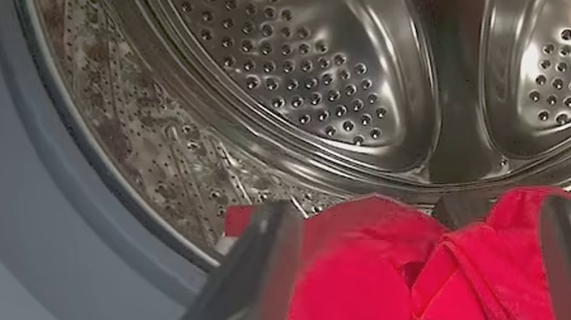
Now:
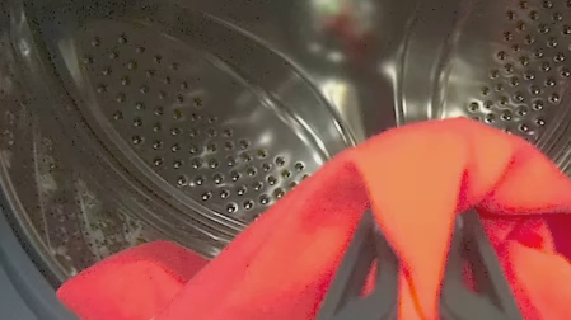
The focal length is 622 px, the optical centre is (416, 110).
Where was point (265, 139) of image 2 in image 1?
[327, 30]
